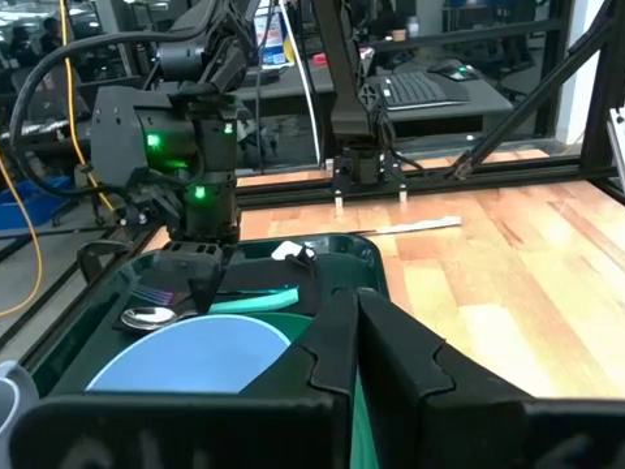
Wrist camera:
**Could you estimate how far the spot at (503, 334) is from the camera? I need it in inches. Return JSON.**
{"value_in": 15.9}

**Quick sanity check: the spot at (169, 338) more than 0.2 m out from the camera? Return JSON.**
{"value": true}

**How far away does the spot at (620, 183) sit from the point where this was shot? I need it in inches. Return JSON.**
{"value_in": 25.1}

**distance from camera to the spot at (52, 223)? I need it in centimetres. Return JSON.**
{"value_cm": 294.0}

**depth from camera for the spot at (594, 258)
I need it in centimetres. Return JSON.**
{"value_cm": 49.4}

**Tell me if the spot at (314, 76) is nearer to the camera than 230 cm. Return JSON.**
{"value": true}

